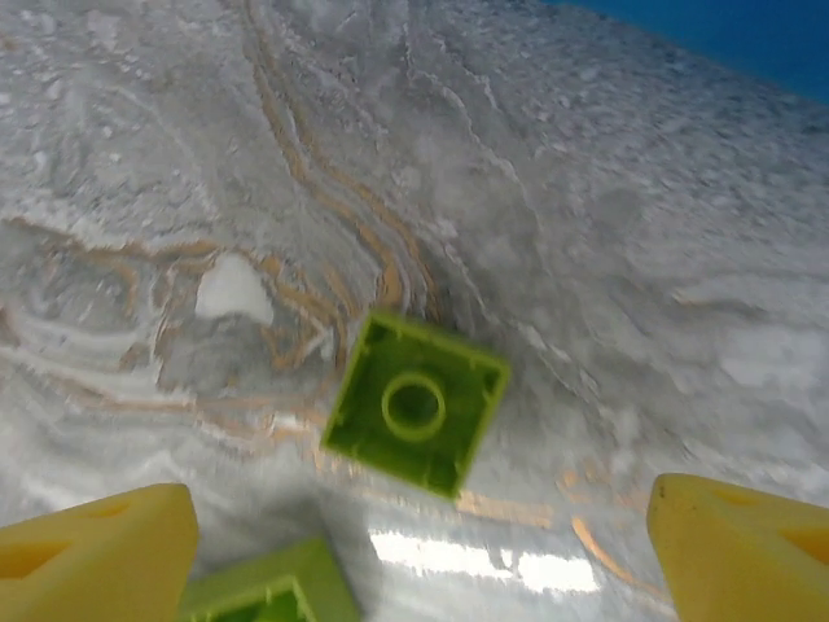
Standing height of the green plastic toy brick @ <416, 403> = 23 mm.
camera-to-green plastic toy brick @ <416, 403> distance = 114 mm.
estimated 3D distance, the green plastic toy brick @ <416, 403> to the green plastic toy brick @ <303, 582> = 49 mm.
